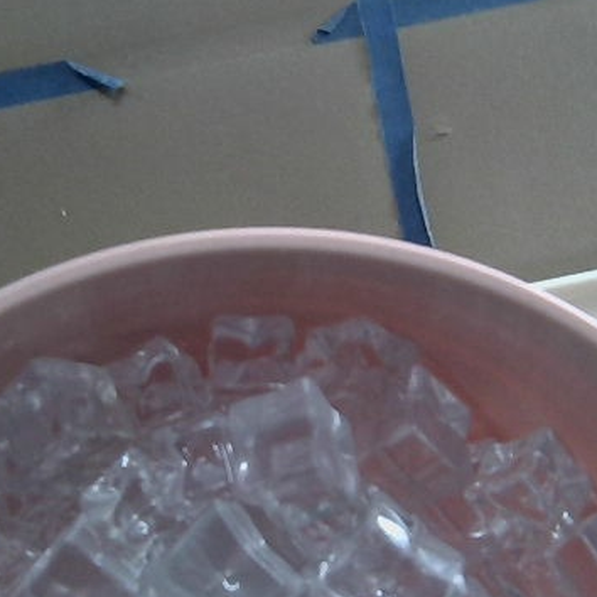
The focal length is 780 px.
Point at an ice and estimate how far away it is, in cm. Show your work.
Location: (252, 349)
Edges: (208, 354), (292, 354)
Apparent size = 292 - 208 = 84 px
Physical size ≈ 1.8 cm
Depth = focal length * physical size / apparent size = 780 * 1.8 / 84 = 16.7 cm
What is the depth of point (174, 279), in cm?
13.5
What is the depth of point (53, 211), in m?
0.225
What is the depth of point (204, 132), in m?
0.226
